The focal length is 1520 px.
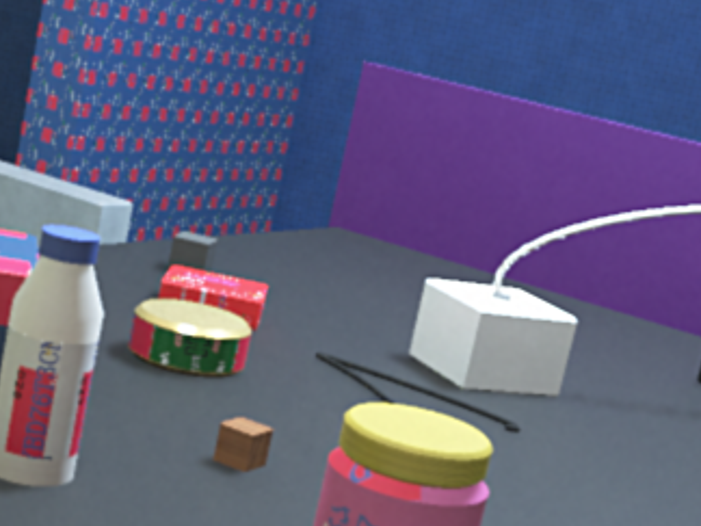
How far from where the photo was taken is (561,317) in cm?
122.6

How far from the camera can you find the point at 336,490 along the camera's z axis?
59.6 cm

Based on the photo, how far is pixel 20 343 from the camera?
30.91 inches

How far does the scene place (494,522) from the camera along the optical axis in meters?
0.90

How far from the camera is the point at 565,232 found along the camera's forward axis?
1.24 m

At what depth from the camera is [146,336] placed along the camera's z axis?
3.517ft

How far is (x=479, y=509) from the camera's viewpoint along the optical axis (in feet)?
1.96

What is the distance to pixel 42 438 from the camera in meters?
0.79
